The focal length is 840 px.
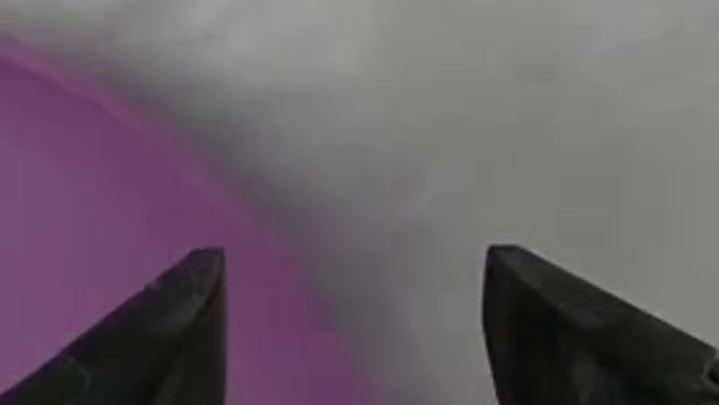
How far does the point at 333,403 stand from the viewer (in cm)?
15.5

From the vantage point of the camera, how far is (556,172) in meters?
0.149

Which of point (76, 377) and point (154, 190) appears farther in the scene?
point (154, 190)

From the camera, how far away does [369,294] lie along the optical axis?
0.155m

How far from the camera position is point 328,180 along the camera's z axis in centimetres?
15.1

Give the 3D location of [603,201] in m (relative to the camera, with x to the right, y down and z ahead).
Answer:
(0.041, -0.001, 0.149)

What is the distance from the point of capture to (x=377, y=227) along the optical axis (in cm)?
15.2

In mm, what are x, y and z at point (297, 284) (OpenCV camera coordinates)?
(-12, 14, 152)

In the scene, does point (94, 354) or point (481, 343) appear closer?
point (94, 354)

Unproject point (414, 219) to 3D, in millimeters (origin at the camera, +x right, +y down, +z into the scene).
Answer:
(9, 3, 151)

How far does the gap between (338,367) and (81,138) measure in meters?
0.062

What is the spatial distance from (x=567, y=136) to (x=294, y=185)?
0.048 m

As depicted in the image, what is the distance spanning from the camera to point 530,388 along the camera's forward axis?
9.0 centimetres

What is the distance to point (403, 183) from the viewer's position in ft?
0.493

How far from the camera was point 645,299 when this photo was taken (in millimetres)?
152

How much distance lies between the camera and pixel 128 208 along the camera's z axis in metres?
0.151

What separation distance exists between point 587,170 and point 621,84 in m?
0.015

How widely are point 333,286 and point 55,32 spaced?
2.71 inches

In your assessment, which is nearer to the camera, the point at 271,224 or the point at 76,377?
the point at 76,377

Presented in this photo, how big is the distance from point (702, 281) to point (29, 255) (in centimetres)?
12.1

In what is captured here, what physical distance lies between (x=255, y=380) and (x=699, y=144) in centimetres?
8.8
